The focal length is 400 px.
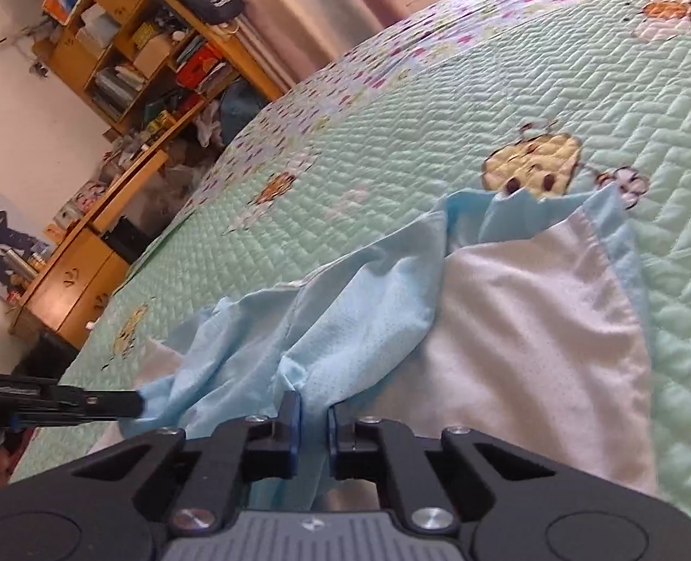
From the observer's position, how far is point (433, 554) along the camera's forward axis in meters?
0.046

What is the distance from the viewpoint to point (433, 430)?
14.3 centimetres

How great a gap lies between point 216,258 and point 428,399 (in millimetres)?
404

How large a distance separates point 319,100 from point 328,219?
61.7cm

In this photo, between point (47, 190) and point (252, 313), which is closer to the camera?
point (252, 313)

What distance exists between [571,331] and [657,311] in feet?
0.125

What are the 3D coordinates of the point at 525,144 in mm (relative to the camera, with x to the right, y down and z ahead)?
(124, -94, 250)

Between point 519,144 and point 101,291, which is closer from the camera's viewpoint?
point 519,144

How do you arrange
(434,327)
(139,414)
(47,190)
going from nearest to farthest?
(434,327)
(139,414)
(47,190)

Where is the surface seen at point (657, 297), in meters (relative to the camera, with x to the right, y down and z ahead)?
(0.122, 0.005, 0.124)

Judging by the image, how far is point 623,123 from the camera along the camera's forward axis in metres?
0.197

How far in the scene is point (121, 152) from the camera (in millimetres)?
1955

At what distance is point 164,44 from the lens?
1729 mm

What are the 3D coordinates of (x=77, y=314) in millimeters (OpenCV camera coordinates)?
(-971, 111, 1246)

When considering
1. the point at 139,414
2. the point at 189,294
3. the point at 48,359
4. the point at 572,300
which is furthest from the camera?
the point at 48,359

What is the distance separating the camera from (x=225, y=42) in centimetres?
172.6

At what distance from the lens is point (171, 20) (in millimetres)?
1686

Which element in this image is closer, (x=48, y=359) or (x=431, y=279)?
(x=431, y=279)

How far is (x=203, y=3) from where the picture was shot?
5.195 feet

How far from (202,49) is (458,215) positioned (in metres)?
2.018

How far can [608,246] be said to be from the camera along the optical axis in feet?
0.486

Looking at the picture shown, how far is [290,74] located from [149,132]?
0.823 meters

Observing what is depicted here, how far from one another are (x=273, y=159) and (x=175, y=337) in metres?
0.454
